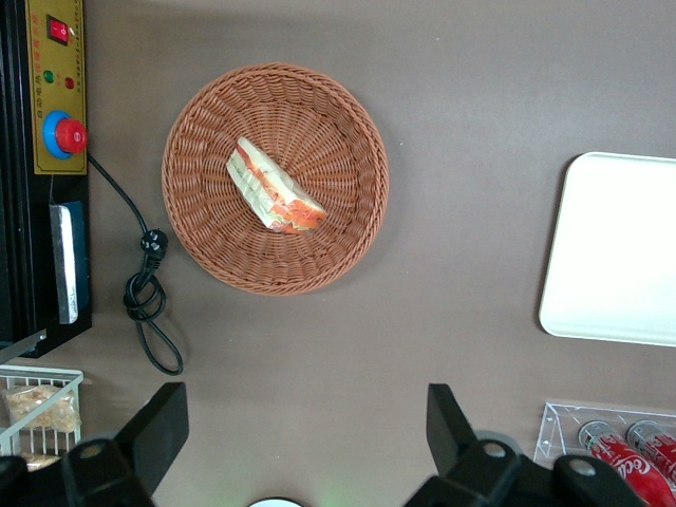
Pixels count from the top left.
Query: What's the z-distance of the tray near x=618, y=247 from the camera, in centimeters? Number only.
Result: 57.6
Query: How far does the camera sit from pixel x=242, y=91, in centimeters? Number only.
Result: 51.5
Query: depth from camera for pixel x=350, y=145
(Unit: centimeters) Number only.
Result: 54.4
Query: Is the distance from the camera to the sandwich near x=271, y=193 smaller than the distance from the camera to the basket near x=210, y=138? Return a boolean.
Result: true
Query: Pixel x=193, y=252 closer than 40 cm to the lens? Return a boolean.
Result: false
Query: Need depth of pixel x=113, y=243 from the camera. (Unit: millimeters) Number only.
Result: 598
